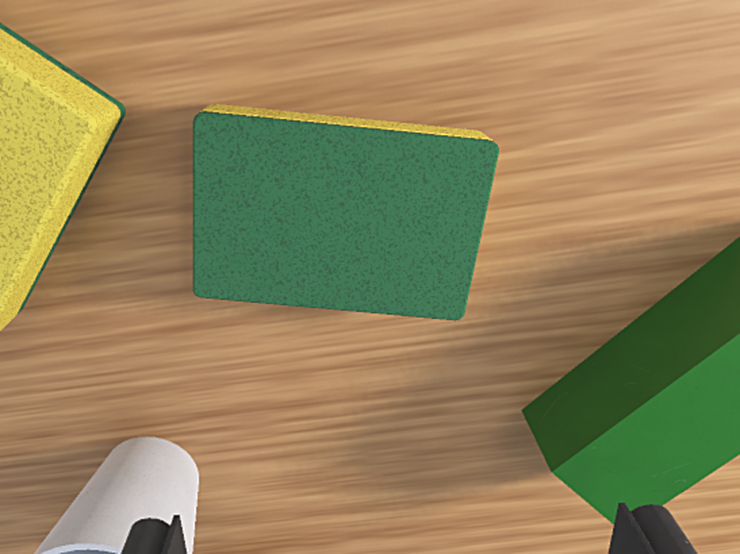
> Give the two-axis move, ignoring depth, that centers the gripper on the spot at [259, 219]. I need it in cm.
left 4.2 cm / up 3.6 cm
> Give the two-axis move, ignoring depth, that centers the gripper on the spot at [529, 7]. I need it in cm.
right 5.6 cm / up 10.6 cm
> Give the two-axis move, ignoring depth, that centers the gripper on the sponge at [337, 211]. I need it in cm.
left 1.3 cm / up 3.9 cm
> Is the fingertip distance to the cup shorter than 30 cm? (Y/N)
Y
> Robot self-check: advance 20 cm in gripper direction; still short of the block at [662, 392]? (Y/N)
N
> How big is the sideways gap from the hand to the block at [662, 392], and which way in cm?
right 11.3 cm
